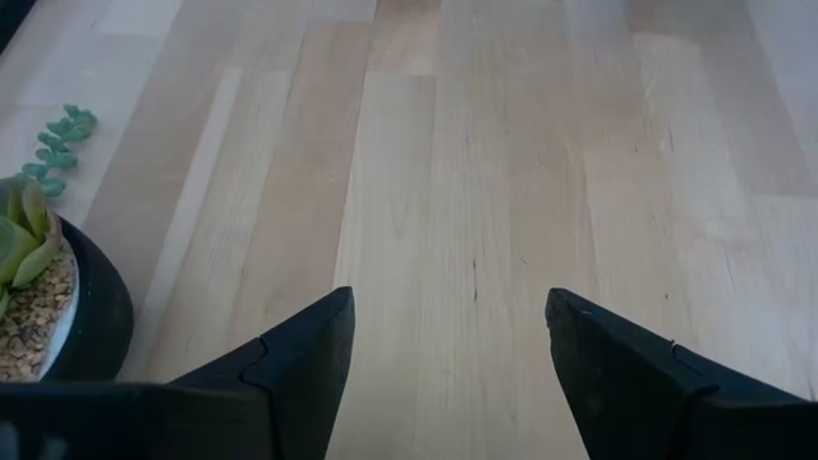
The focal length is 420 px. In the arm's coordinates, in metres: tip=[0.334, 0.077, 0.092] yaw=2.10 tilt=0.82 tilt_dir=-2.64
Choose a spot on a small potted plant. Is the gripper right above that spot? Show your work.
Small potted plant: at (37, 294)
Going straight down, the gripper lands at: (430, 368)
Offset right in the image ≈ -0.142 m
Offset up in the image ≈ 0.015 m
Image right, in the arm's axes = (cos(yaw), sin(yaw)) = (cos(2.10), sin(2.10)) = (-0.505, 0.863)
Image up, in the arm's axes = (-sin(yaw), cos(yaw)) = (-0.863, -0.505)
Move = offset right × image right + offset up × image up = -0.142 × (-0.505, 0.863) + 0.015 × (-0.863, -0.505) = (0.059, -0.130) m
New position = tip + move = (0.334, 0.077) + (0.059, -0.130) = (0.393, -0.053) m
Length of the move = √(0.059² + (-0.130)²) = 0.143 m
Lined up (within 0.02 m)? 0.143 ≥ 0.02, so no
